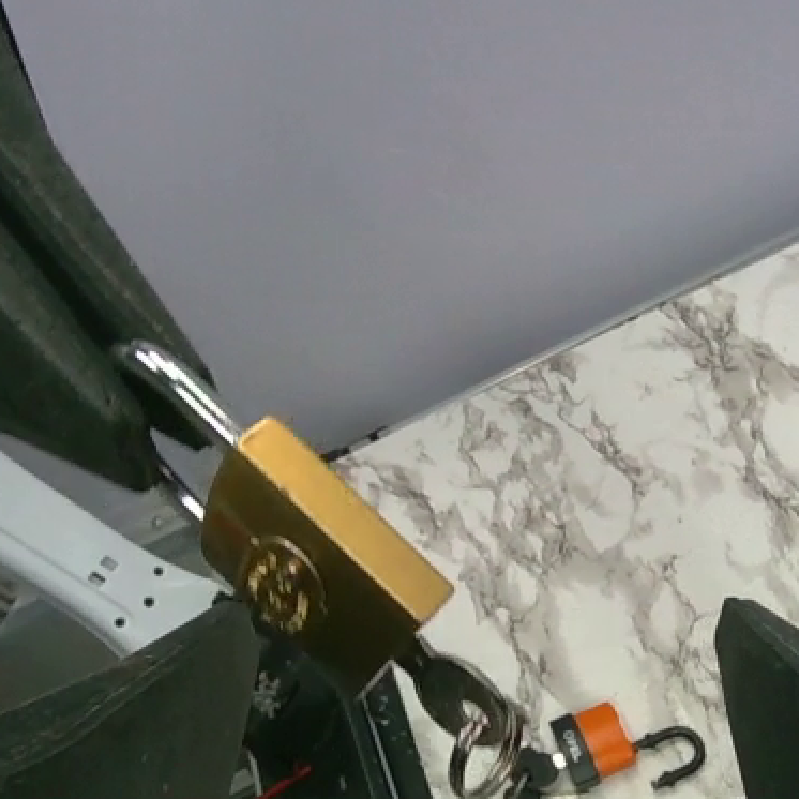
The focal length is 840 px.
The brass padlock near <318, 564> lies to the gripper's left.
